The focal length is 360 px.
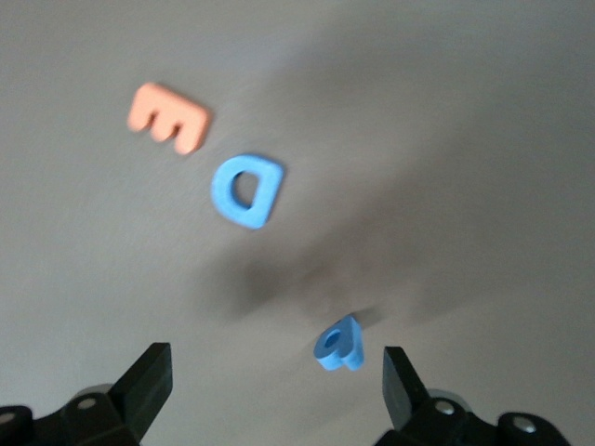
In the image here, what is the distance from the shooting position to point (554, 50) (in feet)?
0.47

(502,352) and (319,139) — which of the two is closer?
(319,139)

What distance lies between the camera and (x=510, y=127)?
153mm

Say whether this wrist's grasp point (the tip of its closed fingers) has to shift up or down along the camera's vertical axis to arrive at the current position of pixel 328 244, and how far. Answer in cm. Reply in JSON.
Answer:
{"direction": "up", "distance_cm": 5.4}

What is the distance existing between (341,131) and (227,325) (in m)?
0.12

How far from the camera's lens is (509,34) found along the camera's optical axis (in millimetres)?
143

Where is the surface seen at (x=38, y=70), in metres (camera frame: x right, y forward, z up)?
(-0.121, 0.165, 0.072)

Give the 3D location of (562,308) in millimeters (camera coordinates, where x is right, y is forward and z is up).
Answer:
(128, 174, -40)

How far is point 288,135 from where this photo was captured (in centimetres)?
16.3

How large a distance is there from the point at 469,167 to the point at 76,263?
0.667 feet

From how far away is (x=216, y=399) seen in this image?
0.21 metres

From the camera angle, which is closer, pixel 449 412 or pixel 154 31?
pixel 449 412

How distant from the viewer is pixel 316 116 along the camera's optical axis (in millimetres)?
159

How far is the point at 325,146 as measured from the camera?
16.3 cm

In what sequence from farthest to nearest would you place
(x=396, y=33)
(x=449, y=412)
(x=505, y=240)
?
(x=505, y=240), (x=396, y=33), (x=449, y=412)

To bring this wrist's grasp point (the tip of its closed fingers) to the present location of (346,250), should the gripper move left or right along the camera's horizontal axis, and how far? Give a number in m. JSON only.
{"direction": "right", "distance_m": 0.033}

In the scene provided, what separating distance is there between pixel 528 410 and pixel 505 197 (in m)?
0.12

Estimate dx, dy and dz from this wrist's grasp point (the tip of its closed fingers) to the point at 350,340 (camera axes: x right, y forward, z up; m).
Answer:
(0.034, 0.005, 0.009)

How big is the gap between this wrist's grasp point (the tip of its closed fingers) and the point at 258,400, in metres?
0.06

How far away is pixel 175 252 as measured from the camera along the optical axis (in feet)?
0.61

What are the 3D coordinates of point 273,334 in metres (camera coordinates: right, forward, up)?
(-0.014, 0.194, -0.058)

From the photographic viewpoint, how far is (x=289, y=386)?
0.664 ft

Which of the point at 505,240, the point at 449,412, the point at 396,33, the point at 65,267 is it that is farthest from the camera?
the point at 65,267

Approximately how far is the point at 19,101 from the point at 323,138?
146mm

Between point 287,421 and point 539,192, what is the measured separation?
0.18 m

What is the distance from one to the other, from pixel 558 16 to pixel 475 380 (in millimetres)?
172
